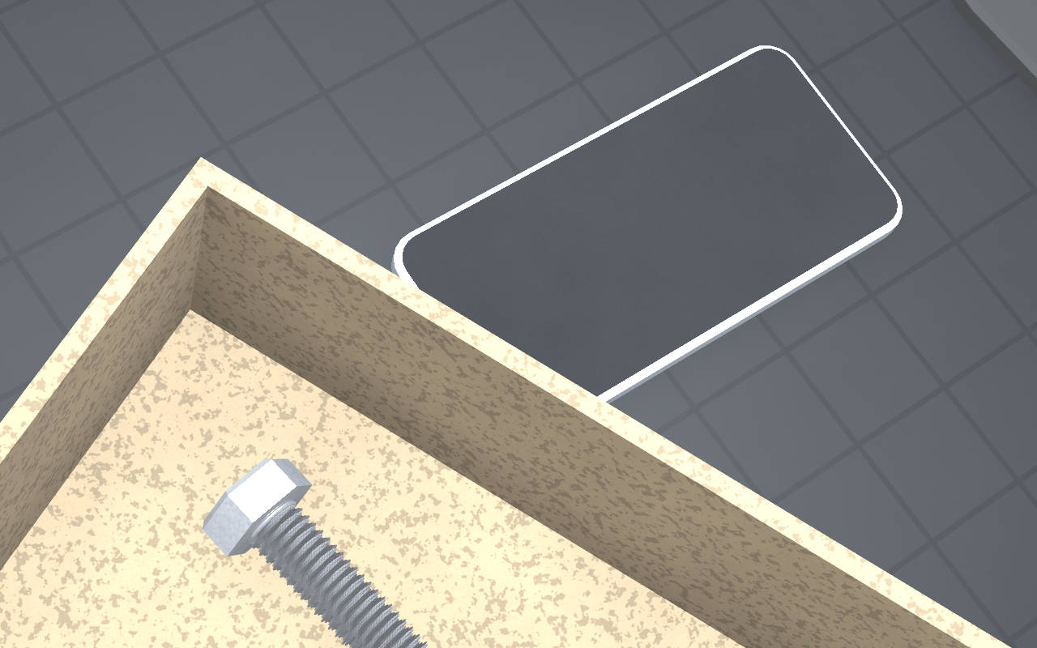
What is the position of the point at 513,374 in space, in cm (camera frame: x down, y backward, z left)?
(1.2, -51.6, 0.1)

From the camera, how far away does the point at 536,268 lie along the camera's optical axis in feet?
1.974

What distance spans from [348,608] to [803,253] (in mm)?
171

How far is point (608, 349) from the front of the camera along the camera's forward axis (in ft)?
1.956

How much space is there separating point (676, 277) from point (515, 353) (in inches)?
4.13

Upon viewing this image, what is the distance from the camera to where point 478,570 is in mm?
569

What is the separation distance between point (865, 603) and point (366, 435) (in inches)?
5.55

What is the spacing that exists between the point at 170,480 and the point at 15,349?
5.4cm

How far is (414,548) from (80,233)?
0.124 m

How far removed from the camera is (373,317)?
1.737 ft

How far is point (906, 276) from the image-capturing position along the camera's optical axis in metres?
0.633

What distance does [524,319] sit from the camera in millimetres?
595

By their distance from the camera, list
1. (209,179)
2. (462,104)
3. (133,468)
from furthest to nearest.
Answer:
(462,104) → (133,468) → (209,179)

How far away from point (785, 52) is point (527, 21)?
77mm

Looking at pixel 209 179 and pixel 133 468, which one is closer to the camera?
pixel 209 179

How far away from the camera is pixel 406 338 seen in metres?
0.530

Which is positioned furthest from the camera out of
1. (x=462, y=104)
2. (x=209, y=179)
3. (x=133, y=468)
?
(x=462, y=104)

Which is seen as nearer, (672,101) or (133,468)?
(133,468)

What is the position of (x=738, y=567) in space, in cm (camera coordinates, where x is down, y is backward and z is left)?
(6.0, -53.7, -5.4)

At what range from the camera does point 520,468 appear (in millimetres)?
556

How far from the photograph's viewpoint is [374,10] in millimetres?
635

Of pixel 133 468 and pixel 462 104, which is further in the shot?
pixel 462 104

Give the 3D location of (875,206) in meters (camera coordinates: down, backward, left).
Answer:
(-0.034, -0.631, -0.103)
